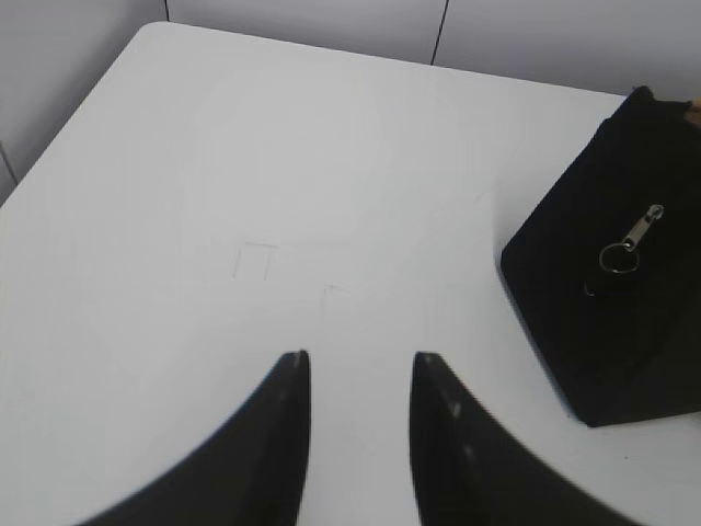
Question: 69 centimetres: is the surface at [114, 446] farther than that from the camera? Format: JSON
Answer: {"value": false}

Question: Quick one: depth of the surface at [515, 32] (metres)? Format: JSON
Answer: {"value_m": 0.716}

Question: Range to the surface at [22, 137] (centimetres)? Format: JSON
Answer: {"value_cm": 54.7}

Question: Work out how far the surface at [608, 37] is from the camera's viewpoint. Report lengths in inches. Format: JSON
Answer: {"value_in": 27.6}

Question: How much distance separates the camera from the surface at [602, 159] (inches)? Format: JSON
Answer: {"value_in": 14.2}

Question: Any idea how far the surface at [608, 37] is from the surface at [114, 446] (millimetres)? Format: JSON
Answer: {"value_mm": 717}

